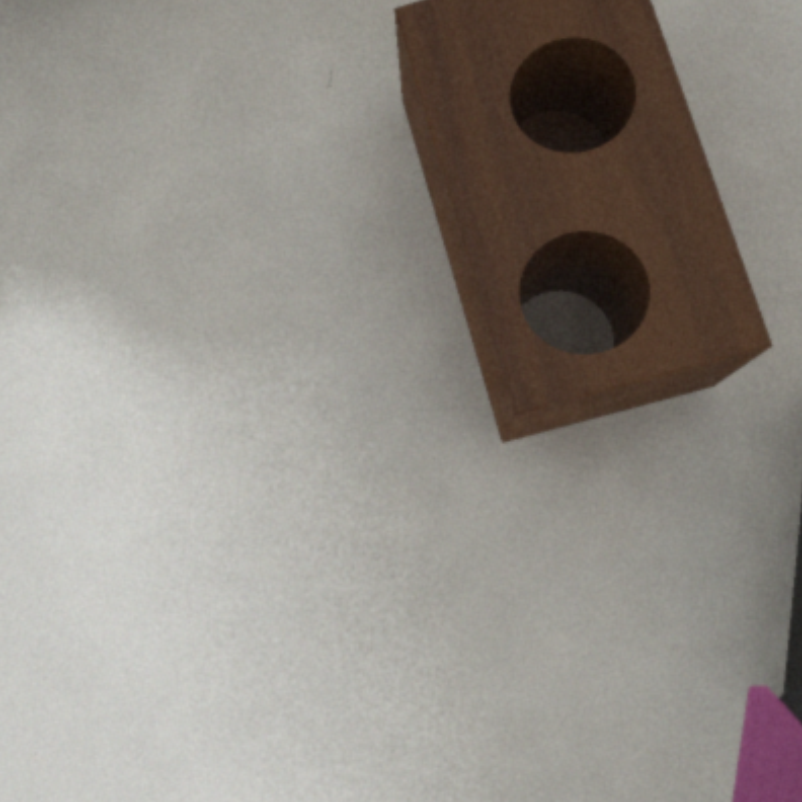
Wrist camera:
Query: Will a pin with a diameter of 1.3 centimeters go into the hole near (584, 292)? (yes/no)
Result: yes
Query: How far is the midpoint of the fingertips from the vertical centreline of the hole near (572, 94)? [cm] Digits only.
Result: 12.2
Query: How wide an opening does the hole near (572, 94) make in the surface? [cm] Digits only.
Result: 2.4
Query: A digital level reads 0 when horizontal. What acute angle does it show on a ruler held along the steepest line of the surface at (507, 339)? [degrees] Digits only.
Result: 1
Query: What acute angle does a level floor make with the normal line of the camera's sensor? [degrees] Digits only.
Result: 79
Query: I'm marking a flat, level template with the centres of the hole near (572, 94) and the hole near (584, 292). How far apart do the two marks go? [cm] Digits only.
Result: 4.0
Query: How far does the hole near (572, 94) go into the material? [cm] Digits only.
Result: 3.0
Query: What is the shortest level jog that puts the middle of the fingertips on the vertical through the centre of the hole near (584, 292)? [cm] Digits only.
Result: 8.7
